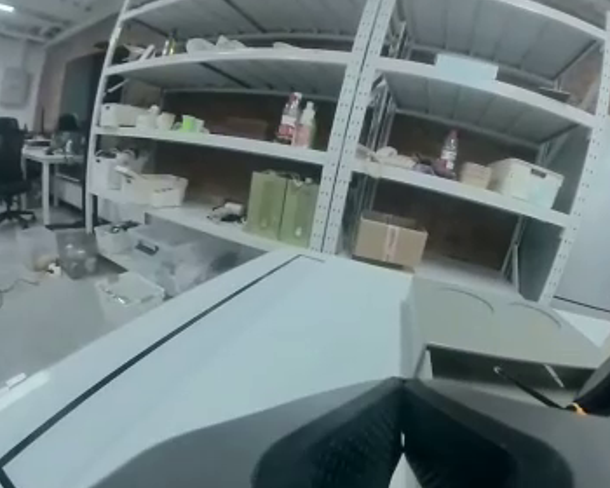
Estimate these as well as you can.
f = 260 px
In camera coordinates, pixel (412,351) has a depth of 9 in.
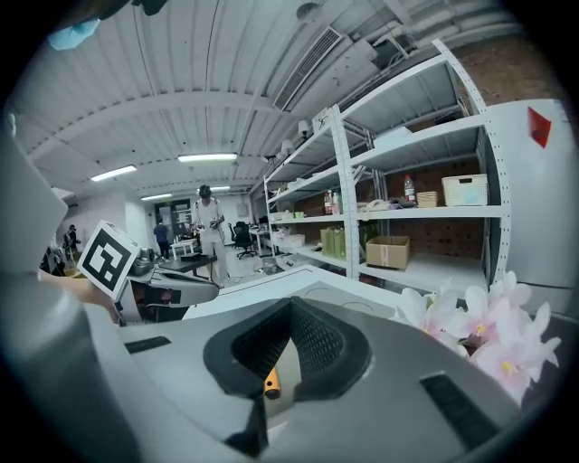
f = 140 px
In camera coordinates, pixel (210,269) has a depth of 68 in.
